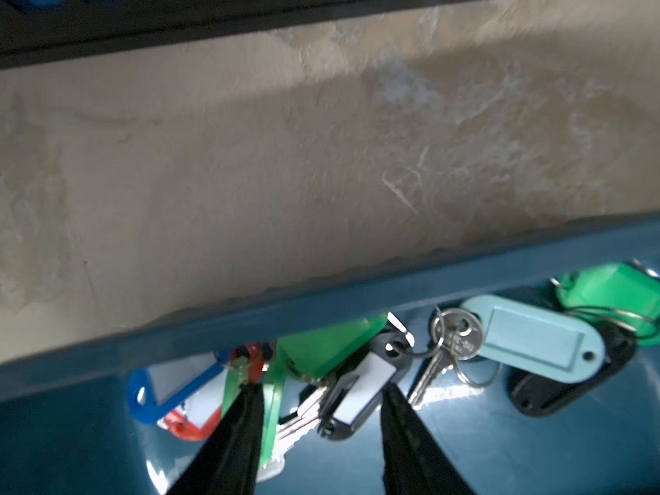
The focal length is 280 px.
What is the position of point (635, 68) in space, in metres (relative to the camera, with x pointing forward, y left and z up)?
(0.098, -0.106, 0.058)

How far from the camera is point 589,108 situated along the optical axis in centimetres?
9.9

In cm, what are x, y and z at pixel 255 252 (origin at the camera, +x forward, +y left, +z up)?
(10.5, 2.8, -0.2)

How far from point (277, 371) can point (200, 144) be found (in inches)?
3.28

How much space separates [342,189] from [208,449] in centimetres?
8.1

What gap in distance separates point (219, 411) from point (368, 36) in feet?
0.46

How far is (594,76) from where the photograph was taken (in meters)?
0.10

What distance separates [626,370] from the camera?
0.362 feet

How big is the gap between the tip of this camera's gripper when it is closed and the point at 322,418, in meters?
0.02

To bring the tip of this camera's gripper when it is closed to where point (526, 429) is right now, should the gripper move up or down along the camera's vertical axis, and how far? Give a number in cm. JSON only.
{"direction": "down", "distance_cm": 1.9}

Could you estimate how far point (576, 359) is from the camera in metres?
0.10

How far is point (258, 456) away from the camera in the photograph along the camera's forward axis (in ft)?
0.26

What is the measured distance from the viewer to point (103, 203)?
10.3 centimetres

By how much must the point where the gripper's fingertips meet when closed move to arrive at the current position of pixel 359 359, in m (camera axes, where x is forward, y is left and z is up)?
(0.010, -0.013, 0.008)

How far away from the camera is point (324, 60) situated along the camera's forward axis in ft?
0.32

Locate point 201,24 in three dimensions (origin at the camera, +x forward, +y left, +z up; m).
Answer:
(0.092, 0.044, 0.072)

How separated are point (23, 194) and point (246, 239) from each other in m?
0.09

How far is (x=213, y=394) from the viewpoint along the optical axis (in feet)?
0.34

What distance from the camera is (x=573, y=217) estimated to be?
0.10 meters

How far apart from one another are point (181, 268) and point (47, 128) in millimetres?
69

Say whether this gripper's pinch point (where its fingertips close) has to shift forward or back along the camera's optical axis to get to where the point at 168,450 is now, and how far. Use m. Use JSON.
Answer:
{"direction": "forward", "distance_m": 0.018}

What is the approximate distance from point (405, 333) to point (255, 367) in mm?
56
